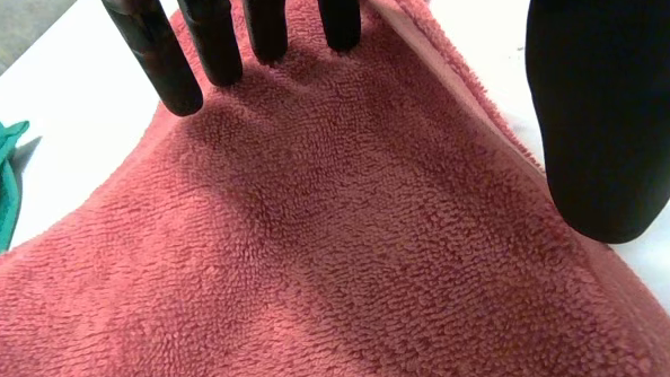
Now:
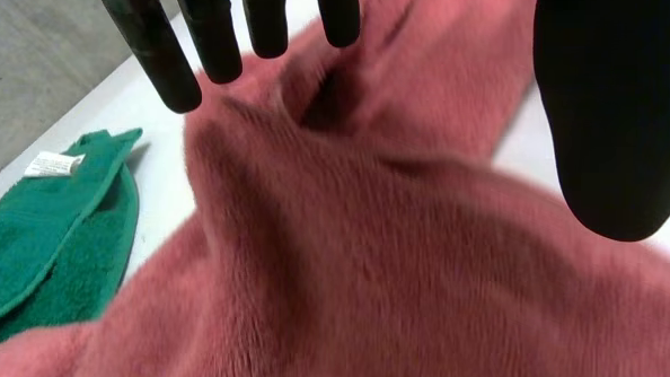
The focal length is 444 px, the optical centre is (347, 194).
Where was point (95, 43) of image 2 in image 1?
[3, 20]
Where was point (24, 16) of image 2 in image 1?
out of view
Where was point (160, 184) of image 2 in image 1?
[42, 188]
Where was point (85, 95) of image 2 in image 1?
out of view
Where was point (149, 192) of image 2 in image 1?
[30, 197]
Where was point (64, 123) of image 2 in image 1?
out of view
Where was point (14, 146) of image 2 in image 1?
out of view
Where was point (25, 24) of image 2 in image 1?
out of view
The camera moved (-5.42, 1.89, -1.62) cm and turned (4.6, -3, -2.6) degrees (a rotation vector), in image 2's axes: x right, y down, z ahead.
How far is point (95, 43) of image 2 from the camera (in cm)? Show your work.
In image 1: (3, 20)
Lens distortion: small
With the camera's turn undone = (3, 20) rotated by (-4.6, 3, 2.6) degrees = (54, 52)
Shift in x = 54 - 95 = -41 px
Pixels from centre = 54 - 347 = -293 px
Depth = (focal length * move right - pixels from centre * move ahead) / shift = (444 * (-5.42) - (-293) * (-1.62)) / (-41) = (-2406.48 - 474.66) / (-41) = -2881.14 / (-41) = 70.3 cm
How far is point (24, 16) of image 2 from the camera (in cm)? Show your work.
In image 1: out of view, so can't triangulate
Depth ≈ 62.7 cm
